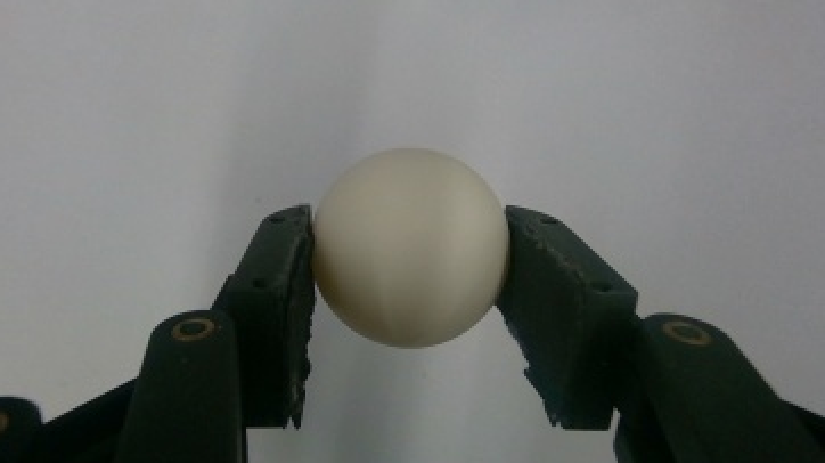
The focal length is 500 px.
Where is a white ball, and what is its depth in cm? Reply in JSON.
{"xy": [409, 220], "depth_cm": 7.9}
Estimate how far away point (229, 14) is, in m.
0.250
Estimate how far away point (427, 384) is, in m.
0.205
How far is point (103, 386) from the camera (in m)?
0.235
